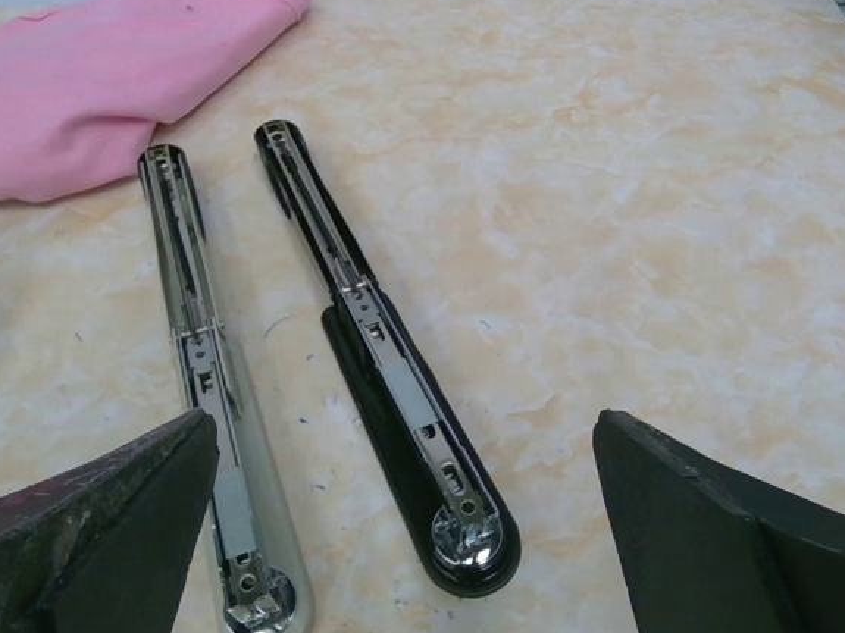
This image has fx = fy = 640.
- distance from fingertips to the pink cloth at pixel <16, 113> (mm): 354
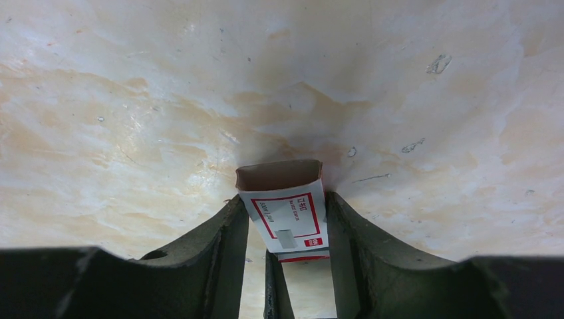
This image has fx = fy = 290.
- distance from fingertips to the red-and-white box at pixel <279, 186> (mm): 18
